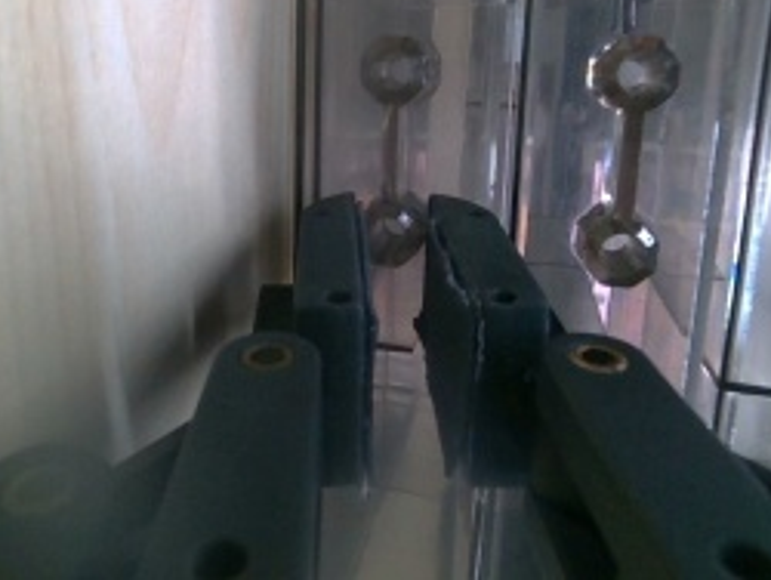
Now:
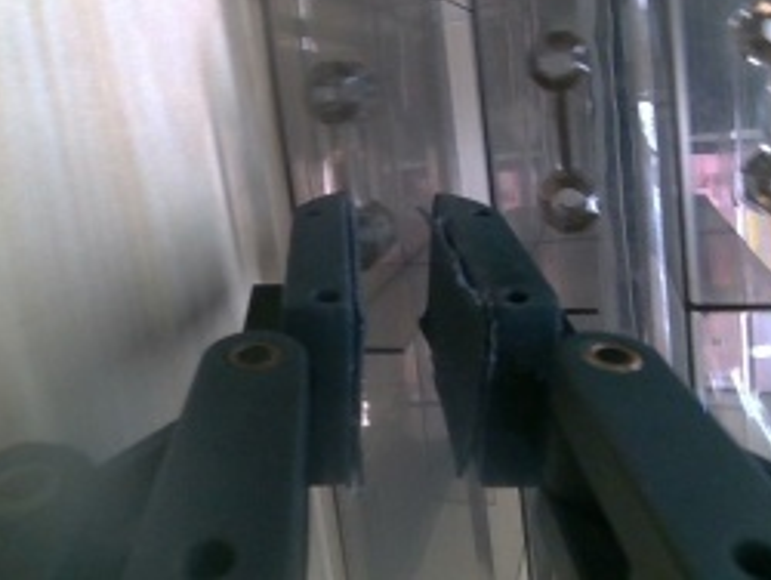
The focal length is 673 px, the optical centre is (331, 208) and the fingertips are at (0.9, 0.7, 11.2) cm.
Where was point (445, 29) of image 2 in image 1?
[515, 9]
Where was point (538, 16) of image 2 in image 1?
[623, 13]
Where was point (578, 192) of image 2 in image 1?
[635, 238]
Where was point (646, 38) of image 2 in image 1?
[742, 61]
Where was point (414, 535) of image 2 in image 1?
out of view
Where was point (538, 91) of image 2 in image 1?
[606, 103]
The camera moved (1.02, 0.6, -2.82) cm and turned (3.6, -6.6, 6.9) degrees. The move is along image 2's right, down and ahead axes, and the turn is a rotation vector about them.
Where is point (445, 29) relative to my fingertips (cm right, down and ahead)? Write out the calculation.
Match in image 1: (515, 9)
Lens distortion: small
With the camera's turn undone = (515, 9) rotated by (-3.6, 6.6, -6.9) degrees = (573, 22)
Shift in x = 573 - 445 = 128 px
Pixels from centre = 573 - 331 = 242 px
Depth = (focal length * move right - pixels from centre * move ahead) / shift = (673 * 1.02 - 242 * (-2.82)) / 128 = (686.46 - (-682.44)) / 128 = 1368.9 / 128 = 10.7 cm
Right of the camera = (x - centre x) * depth / focal length = (445 - 331) * 10.7 / 673 = 1.8 cm
Down from the camera = (y - centre y) * depth / focal length = (29 - 208) * 10.7 / 673 = -2.8 cm
Offset = (right, down, depth) - fingertips = (1.8, -2.8, 10.7) - (0.9, 0.7, 11.2) = (0.9, -3.5, -0.5) cm
Between the fingers? no
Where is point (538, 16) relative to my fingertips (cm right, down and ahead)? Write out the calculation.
Match in image 1: (623, 13)
Lens distortion: small
With the camera's turn undone = (623, 13) rotated by (-3.6, 6.6, -6.9) degrees = (689, 9)
Shift in x = 689 - 538 = 151 px
Pixels from centre = 689 - 331 = 358 px
Depth = (focal length * move right - pixels from centre * move ahead) / shift = (673 * 1.02 - 358 * (-2.82)) / 151 = (686.46 - (-1009.56)) / 151 = 1696.02 / 151 = 11.2 cm
Right of the camera = (x - centre x) * depth / focal length = (538 - 331) * 11.2 / 673 = 3.4 cm
Down from the camera = (y - centre y) * depth / focal length = (16 - 208) * 11.2 / 673 = -3.2 cm
Offset = (right, down, depth) - fingertips = (3.4, -3.2, 11.2) - (0.9, 0.7, 11.2) = (2.5, -3.9, 0.0) cm
Between the fingers? no
